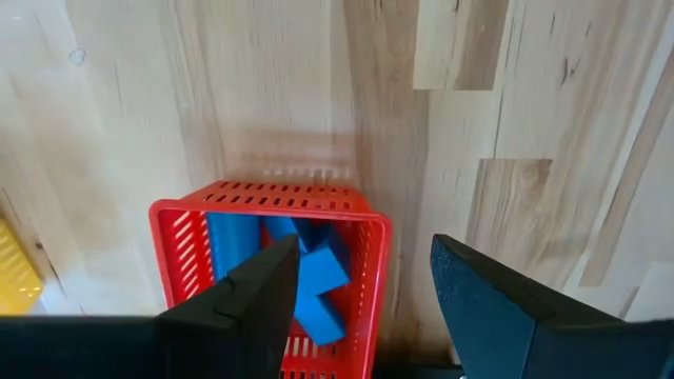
Pick the one farther from the gripper's fingertips: the blue block at column 233, row 227 or the yellow basket at column 19, row 280? -> The yellow basket
Is the red basket at column 335, row 361 right or left of the gripper's fingertips from this viewpoint? -> Left
Would a 6cm forward shift leave the gripper's fingertips short of the red basket at column 335, row 361? (yes/no) -> Yes
Based on this camera view, which vertical direction (down or up) increases the gripper's clearance from the red basket at column 335, row 361? -> Up
